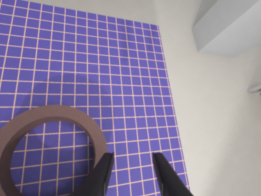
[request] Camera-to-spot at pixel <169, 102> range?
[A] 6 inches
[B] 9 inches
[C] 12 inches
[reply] B
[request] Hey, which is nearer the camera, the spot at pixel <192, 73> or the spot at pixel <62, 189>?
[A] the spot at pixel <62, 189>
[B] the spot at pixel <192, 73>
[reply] A
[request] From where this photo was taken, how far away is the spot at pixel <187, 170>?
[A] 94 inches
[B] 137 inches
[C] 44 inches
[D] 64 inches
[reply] C
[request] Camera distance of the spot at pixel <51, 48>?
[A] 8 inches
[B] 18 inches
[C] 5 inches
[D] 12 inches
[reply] A
